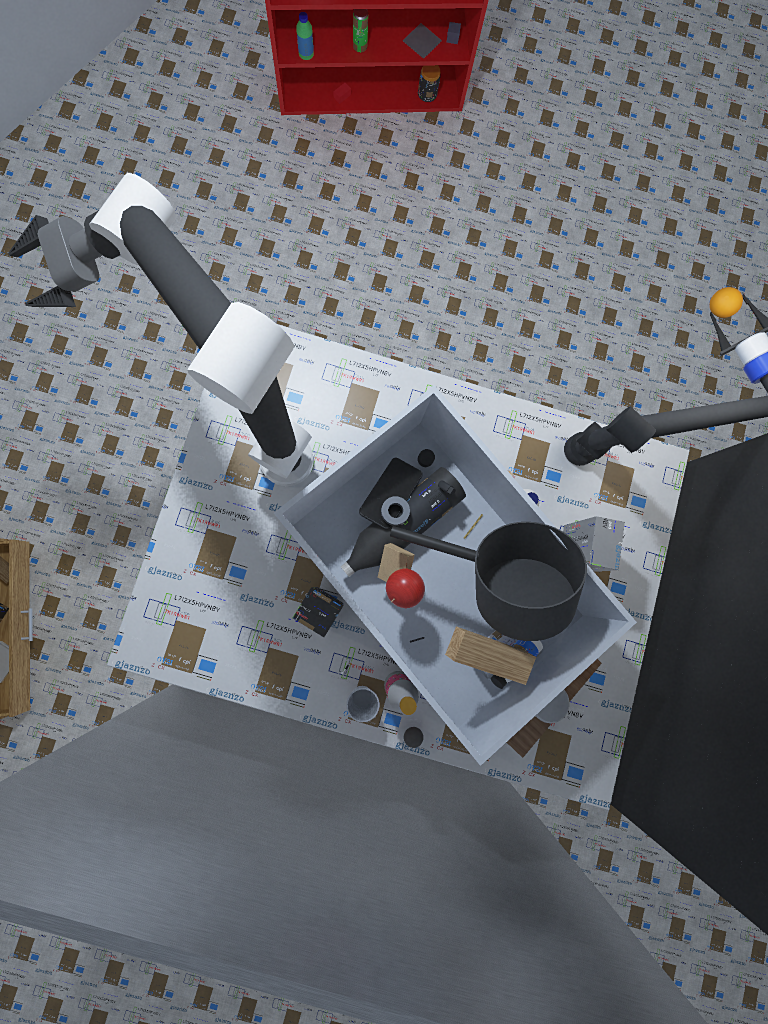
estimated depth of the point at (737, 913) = 207.7 cm
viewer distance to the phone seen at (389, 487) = 125.8 cm
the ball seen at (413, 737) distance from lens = 123.1 cm
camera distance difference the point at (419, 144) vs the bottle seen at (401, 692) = 126.5 cm
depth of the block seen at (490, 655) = 108.9 cm
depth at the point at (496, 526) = 133.8 cm
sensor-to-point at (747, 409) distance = 113.9 cm
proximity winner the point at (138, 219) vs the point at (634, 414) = the point at (138, 219)
